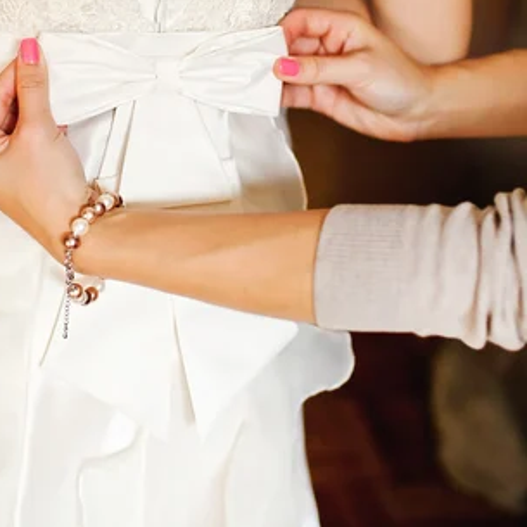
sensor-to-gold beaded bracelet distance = 1009 mm
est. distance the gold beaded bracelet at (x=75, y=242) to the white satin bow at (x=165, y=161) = 108 mm
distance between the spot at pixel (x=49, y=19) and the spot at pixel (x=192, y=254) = 200 mm
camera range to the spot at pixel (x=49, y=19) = 1052 mm
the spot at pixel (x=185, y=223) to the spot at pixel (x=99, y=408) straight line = 155 mm
